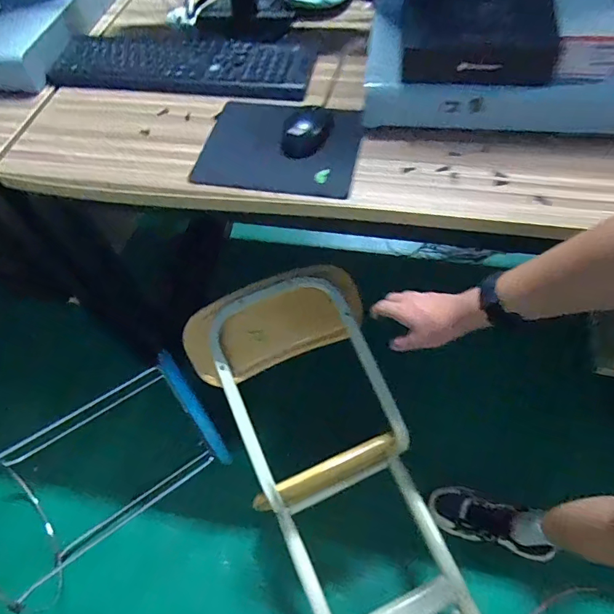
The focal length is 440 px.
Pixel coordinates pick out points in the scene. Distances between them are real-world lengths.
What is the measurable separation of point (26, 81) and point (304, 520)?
105.2 cm

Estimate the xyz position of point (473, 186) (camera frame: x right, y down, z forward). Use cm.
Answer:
(22.9, -16.5, 60.4)

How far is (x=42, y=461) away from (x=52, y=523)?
0.498 feet

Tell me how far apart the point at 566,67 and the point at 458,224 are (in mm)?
257

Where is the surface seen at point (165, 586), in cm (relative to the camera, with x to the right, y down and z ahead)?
(-33.3, 66.0, 103.6)

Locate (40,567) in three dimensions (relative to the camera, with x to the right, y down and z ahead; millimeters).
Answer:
(-693, 678, 1144)

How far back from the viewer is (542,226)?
567 millimetres

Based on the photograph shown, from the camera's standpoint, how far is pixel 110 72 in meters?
0.806

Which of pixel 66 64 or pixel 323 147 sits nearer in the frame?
pixel 323 147

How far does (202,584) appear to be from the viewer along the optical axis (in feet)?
3.409

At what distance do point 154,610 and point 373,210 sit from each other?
1.028 metres

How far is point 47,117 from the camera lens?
76.1 centimetres

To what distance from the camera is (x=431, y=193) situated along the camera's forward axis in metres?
0.608

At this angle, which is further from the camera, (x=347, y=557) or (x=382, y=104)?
(x=347, y=557)

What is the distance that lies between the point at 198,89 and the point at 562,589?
125.6 centimetres

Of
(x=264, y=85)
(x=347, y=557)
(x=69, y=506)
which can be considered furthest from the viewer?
(x=69, y=506)

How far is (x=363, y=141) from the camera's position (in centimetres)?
66.1

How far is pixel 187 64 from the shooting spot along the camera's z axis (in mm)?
782

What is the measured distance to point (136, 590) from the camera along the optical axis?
1.029m

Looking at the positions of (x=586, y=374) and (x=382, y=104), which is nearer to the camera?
(x=382, y=104)

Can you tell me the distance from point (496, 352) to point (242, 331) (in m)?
0.661

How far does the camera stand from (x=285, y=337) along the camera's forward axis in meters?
0.839

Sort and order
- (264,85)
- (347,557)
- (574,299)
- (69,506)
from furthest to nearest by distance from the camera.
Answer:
(69,506) → (347,557) → (264,85) → (574,299)
